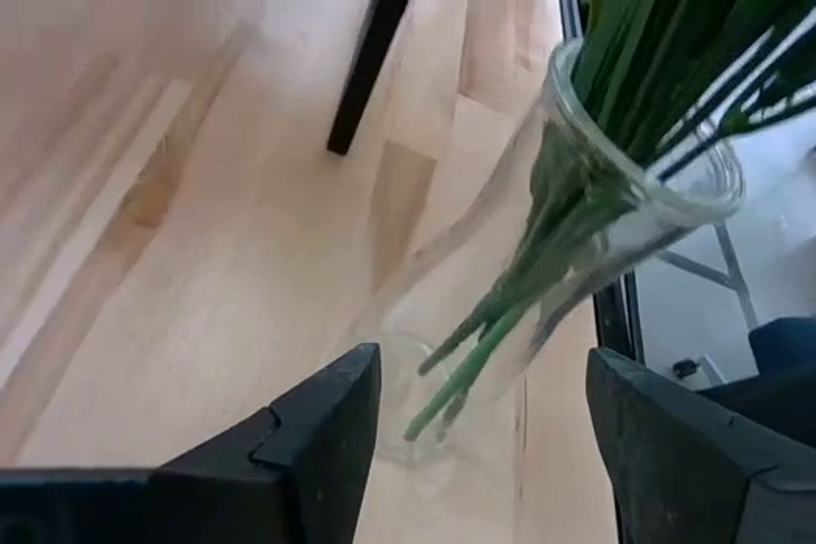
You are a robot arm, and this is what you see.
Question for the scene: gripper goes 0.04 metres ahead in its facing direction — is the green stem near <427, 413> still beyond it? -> Yes
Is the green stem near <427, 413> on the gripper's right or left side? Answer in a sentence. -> In the photo, the green stem near <427, 413> is found to the left of the gripper.
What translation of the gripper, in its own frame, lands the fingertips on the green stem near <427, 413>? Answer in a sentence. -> Move the gripper 0.017 metres to the left, 0.060 metres down and 0.072 metres forward.
